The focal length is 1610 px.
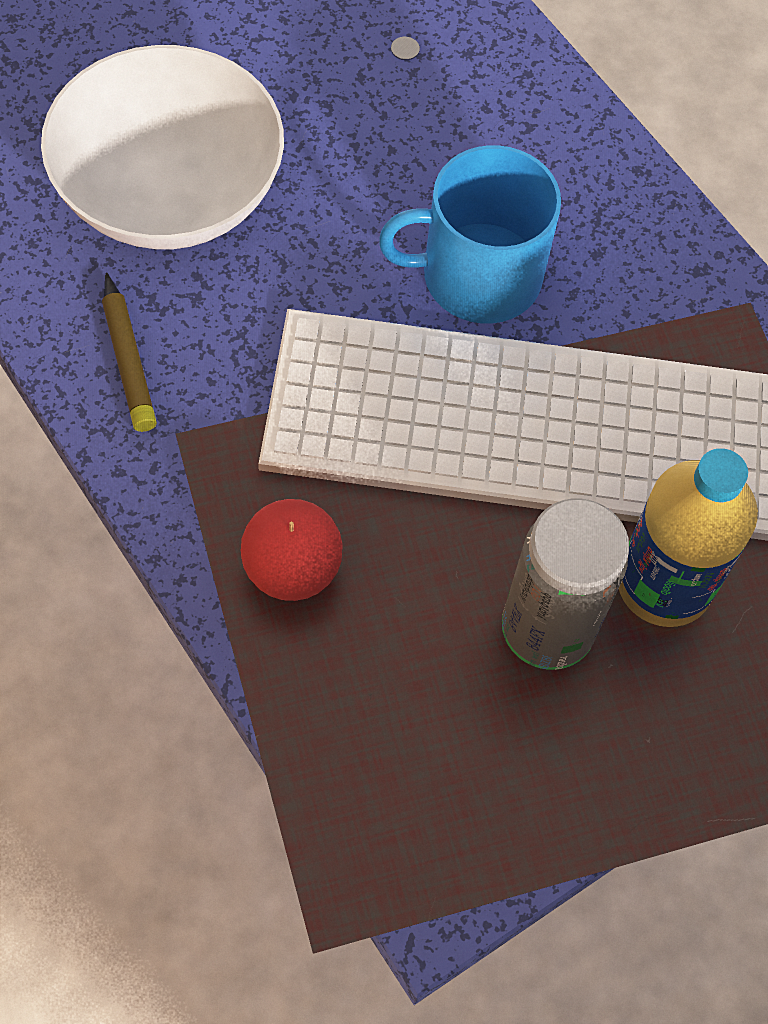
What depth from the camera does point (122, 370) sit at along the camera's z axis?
1153mm

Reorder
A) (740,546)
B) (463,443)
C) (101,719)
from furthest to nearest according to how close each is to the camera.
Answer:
1. (101,719)
2. (463,443)
3. (740,546)

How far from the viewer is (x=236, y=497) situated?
1129 millimetres

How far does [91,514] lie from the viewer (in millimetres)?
1791

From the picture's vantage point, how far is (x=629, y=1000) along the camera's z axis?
159.0cm

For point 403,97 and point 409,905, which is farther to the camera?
point 403,97

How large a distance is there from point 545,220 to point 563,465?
18.8 centimetres

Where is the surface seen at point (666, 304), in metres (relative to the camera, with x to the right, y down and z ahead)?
(0.214, -0.157, 1.216)

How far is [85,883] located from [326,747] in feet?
2.156

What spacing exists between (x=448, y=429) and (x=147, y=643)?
68.6 cm

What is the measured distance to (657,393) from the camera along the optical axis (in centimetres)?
116.3

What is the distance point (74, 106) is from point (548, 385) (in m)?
0.415

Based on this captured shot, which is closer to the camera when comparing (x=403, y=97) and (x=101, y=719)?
(x=403, y=97)

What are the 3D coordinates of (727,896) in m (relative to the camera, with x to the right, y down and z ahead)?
(0.350, 0.392, 1.640)

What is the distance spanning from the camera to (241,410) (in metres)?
1.160

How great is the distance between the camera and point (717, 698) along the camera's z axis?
108.1cm

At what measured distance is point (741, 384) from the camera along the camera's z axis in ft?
3.834
